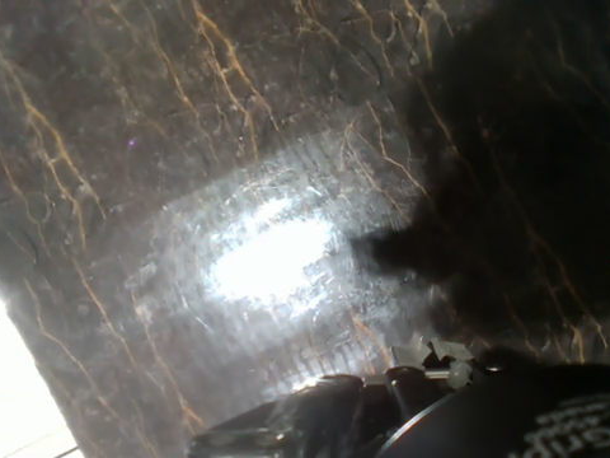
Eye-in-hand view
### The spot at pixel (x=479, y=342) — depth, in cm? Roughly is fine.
Somewhere near 43cm.

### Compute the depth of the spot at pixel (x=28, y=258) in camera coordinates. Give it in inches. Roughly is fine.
18in.

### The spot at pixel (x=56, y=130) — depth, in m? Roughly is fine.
Somewhere near 0.45m.

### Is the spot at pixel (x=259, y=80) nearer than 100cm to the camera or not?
yes

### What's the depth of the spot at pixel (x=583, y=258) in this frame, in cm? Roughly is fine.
It's roughly 42cm from the lens.

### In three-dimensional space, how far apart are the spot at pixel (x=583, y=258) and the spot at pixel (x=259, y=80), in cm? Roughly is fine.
Just about 28cm.

